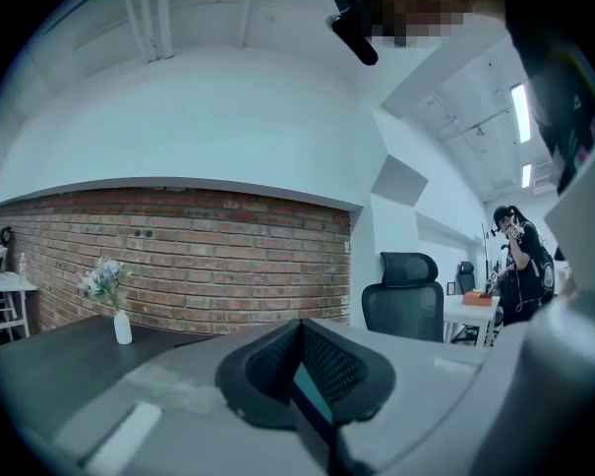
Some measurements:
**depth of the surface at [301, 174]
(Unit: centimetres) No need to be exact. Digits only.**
66

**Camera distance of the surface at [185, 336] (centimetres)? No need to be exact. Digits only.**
46

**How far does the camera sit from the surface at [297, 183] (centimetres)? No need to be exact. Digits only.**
64

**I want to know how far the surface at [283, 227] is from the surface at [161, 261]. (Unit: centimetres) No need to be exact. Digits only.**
60

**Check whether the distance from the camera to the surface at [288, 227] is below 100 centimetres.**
yes

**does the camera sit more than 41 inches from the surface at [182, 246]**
no

